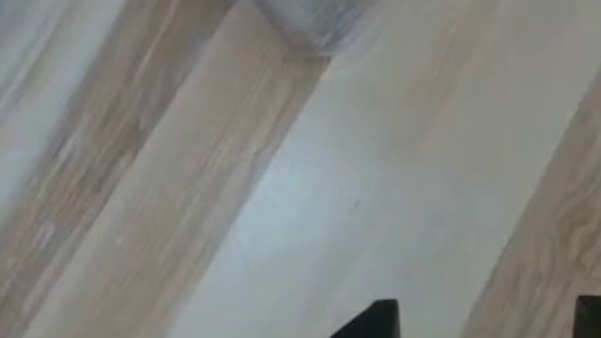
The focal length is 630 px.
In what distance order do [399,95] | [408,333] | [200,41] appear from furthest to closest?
[200,41], [399,95], [408,333]

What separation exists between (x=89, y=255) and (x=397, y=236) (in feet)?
0.36

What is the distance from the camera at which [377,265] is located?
0.22 m

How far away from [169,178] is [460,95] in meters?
0.11

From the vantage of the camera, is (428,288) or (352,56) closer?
(428,288)

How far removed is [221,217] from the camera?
0.760 feet

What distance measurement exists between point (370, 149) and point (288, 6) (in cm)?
6.4

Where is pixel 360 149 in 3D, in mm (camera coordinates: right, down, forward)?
(22, -7, 227)

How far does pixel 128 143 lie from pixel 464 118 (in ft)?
0.40

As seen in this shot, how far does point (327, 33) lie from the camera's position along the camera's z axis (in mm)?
240

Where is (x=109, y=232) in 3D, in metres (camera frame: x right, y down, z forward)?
(-0.066, 0.023, 0.239)

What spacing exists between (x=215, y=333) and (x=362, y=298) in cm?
5.2

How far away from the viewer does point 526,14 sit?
22.6cm

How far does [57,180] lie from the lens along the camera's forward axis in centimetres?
24.8

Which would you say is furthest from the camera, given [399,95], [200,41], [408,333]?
[200,41]

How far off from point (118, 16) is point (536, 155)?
0.17 metres

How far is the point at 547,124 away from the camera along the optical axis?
21.5cm

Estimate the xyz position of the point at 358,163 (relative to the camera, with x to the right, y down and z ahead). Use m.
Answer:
(0.021, -0.002, 0.226)

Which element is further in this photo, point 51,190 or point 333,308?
point 51,190

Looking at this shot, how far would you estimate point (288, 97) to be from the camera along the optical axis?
237 mm

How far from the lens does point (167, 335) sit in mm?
226

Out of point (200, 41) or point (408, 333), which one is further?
point (200, 41)

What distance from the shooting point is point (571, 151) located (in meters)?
0.21
